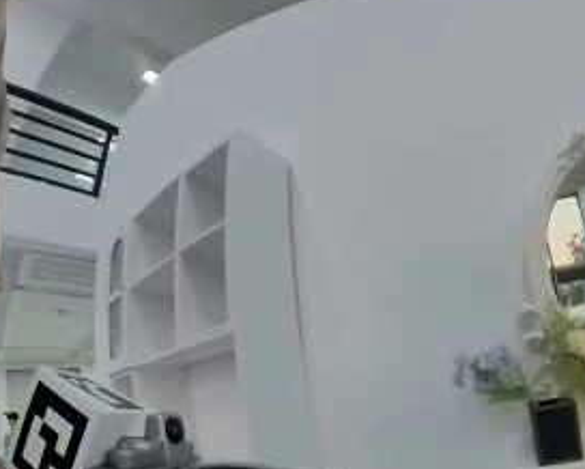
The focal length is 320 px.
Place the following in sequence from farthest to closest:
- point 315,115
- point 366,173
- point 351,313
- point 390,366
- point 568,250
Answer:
point 315,115
point 366,173
point 351,313
point 390,366
point 568,250

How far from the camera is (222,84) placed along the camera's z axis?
1.970 metres

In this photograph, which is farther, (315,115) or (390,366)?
(315,115)

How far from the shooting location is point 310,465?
837 mm

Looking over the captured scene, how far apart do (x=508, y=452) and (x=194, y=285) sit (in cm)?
110.1

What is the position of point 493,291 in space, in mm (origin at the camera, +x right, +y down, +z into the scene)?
(469, 116, 673)

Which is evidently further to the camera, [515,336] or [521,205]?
[521,205]

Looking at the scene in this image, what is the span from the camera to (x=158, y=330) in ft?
4.814

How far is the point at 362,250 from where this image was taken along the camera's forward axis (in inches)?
38.86

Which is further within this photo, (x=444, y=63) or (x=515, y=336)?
(x=444, y=63)

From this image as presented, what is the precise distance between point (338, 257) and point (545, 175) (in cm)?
63.8

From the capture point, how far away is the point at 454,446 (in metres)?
0.607

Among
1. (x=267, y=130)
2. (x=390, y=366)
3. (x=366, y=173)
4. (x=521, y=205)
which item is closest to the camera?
(x=521, y=205)

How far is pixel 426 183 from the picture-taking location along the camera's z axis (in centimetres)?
90.7

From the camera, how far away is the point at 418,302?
0.808 meters

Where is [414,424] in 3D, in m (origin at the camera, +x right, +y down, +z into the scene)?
(0.284, 0.484, 0.702)

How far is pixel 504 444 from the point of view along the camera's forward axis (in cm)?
52.5

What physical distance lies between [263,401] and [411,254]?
0.573 meters

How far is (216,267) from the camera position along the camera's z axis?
1.260 metres

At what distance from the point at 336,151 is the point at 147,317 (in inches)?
40.10

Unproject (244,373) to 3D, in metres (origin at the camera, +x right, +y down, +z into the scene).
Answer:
(-0.144, 0.348, 0.847)

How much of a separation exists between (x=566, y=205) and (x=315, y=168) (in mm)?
841

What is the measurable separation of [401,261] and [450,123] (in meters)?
0.445
